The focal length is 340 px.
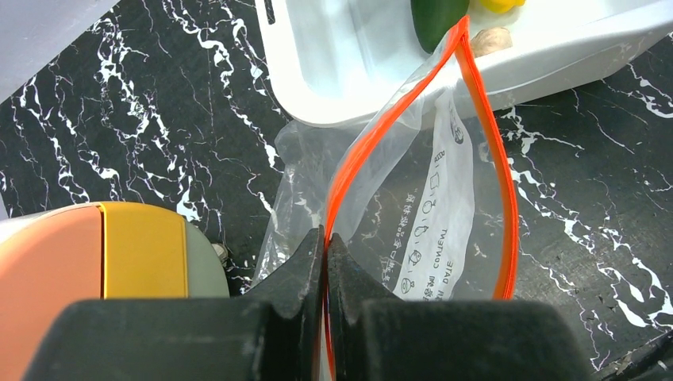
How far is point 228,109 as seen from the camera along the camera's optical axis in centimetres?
42.4

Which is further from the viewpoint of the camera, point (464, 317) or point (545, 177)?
point (545, 177)

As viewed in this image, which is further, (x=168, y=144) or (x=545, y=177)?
(x=168, y=144)

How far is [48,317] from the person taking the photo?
189 millimetres

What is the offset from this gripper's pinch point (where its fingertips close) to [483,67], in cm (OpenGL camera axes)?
(9.6, 9.7, -6.0)

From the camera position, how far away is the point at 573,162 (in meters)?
0.32

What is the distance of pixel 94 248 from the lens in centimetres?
22.1

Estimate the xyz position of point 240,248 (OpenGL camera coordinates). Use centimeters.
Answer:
(-10.3, -6.2, -39.0)

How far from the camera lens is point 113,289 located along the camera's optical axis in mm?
225

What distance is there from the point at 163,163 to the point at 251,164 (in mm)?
127

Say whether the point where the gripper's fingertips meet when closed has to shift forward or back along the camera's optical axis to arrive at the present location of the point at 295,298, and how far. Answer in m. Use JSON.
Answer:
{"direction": "back", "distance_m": 0.073}

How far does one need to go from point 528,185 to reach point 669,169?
4.40 inches

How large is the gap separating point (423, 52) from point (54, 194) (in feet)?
1.72

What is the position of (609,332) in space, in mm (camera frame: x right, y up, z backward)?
(238, -118, -288)

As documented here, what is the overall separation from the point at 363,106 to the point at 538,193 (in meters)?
0.21

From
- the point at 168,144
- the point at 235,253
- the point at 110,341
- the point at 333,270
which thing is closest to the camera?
the point at 110,341

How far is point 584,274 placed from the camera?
0.982ft

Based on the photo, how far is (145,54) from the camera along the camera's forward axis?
475 millimetres

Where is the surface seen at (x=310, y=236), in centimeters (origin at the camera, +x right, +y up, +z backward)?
(-0.8, -1.6, -13.2)

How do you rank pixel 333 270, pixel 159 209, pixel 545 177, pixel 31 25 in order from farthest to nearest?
pixel 31 25
pixel 545 177
pixel 159 209
pixel 333 270

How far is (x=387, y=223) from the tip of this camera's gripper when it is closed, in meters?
0.21

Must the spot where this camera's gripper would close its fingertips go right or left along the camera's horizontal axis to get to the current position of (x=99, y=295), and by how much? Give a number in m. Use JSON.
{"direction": "left", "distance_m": 0.146}

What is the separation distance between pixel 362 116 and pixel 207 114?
10.91 inches

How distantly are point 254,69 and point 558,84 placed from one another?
32.3 centimetres

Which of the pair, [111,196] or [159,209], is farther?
[111,196]

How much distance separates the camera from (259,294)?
0.08 metres

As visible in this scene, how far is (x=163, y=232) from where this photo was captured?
0.28m
